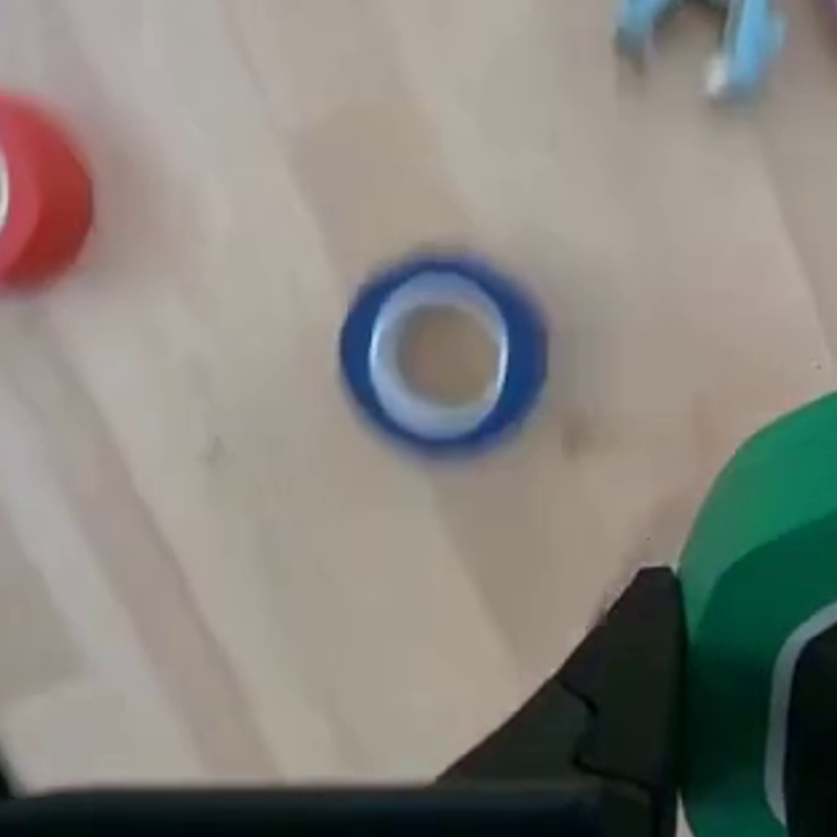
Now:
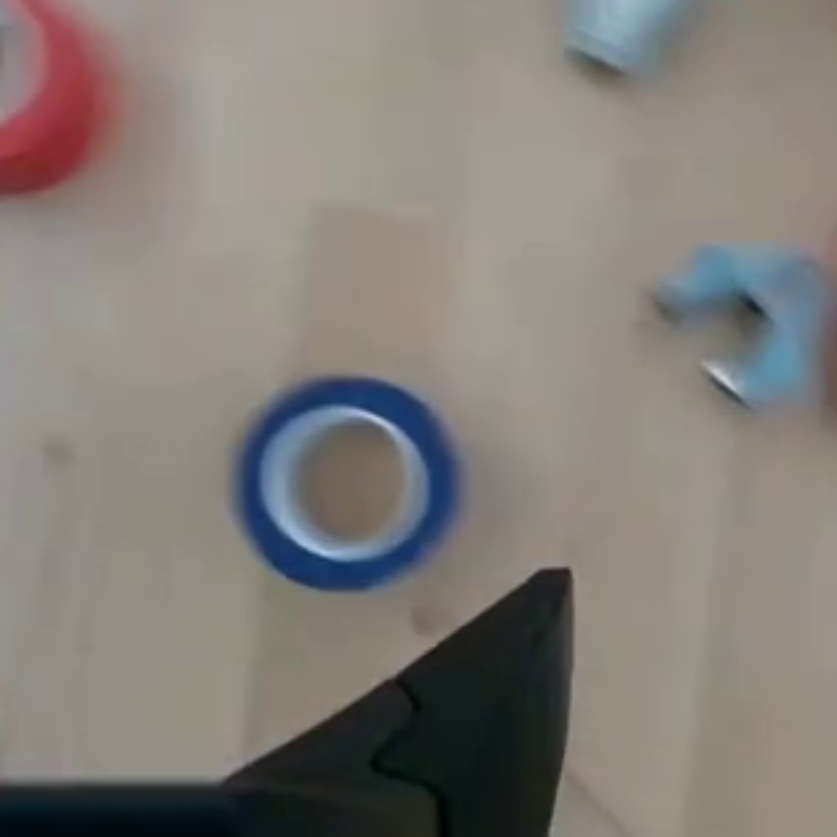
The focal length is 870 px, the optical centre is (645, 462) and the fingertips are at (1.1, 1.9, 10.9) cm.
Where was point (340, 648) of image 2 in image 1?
[517, 499]
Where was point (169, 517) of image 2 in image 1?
[330, 462]
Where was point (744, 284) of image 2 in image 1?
out of view
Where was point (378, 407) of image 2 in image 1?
[429, 277]
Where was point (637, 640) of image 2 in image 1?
[764, 362]
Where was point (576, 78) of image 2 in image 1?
out of view
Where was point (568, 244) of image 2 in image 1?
[511, 43]
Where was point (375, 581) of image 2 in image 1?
[517, 426]
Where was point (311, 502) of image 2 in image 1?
[426, 389]
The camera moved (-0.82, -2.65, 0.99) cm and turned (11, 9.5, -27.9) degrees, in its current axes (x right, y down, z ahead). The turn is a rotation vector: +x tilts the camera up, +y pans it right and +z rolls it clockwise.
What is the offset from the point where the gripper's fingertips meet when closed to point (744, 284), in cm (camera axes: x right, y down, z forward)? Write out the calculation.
Same point in image 1: out of view, so can't triangulate
Depth by eye ≈ 27.2 cm
Right of the camera = (x − centre x) × depth ÷ focal length = (744 − 645) × 27.2 ÷ 870 = 3.1 cm
Down from the camera = (y − centre y) × depth ÷ focal length = (284 − 462) × 27.2 ÷ 870 = -5.6 cm
From the fingertips = (right, down, depth) − fingertips = (3.1, -5.6, 27.2) − (1.1, 1.9, 10.9) = (2.0, -7.5, 16.3) cm
Would the fingertips close on that exact spot? no
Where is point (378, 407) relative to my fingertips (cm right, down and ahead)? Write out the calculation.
Same point in image 1: (429, 277)
Lens distortion: small
Without the rotation = (429, 277) rotated by (-11, -9.5, 27.9) degrees = (359, 321)
Parallax in y = 321 − 407 = -86 px
Pixels from centre = 321 − 462 = -141 px
Depth = (focal length × move down − pixels from centre × move ahead) ÷ parallax = (870 × (-2.65) − (-141) × 0.99) ÷ (-86) = (-2305.5 − (-139.59)) ÷ (-86) = -2165.91 ÷ (-86) = 25.2 cm
Right of the camera = (x − centre x) × depth ÷ focal length = (378 − 645) × 25.2 ÷ 870 = -7.7 cm
Down from the camera = (y − centre y) × depth ÷ focal length = (407 − 462) × 25.2 ÷ 870 = -1.6 cm
From the fingertips = (right, down, depth) − fingertips = (-7.7, -1.6, 25.2) − (1.1, 1.9, 10.9) = (-8.8, -3.5, 14.3) cm
Would the fingertips close on that exact spot? no
